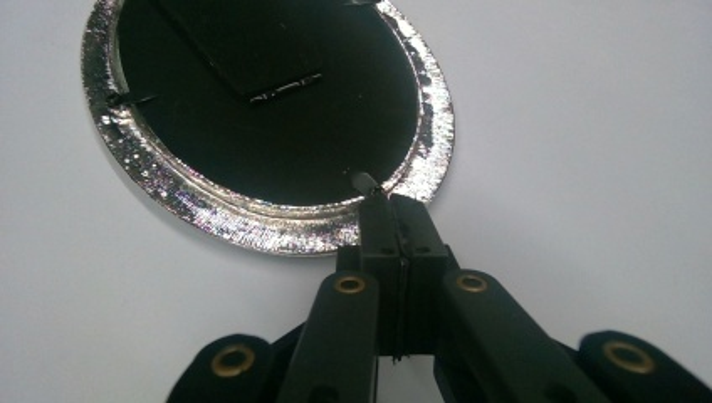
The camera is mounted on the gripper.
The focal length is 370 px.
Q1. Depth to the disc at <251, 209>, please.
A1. 9.6 cm

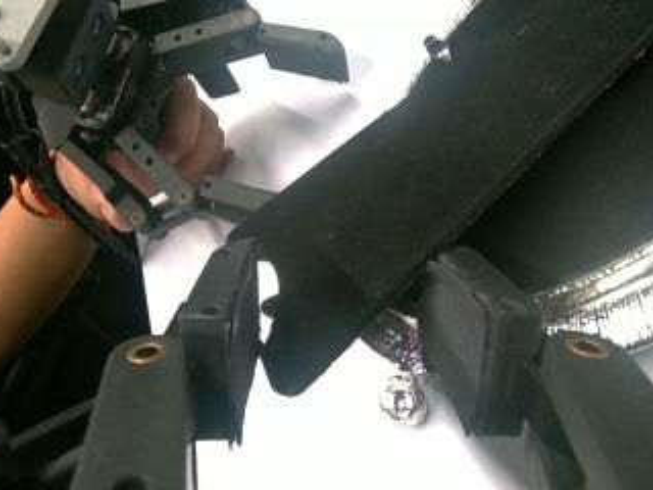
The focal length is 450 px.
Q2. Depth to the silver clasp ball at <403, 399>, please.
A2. 11.9 cm

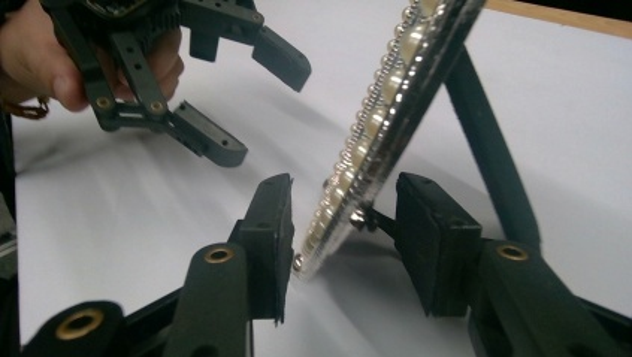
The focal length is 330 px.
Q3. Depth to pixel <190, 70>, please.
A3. 35.1 cm

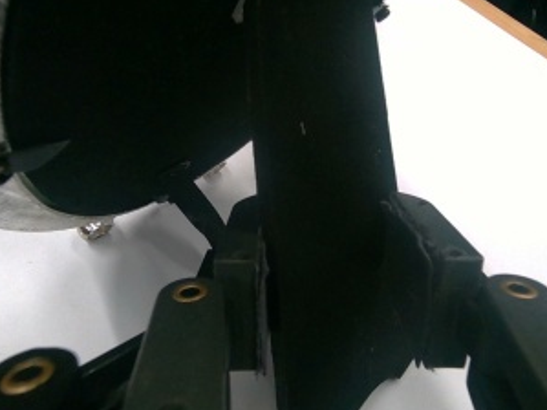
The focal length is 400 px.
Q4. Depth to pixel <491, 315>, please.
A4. 6.2 cm

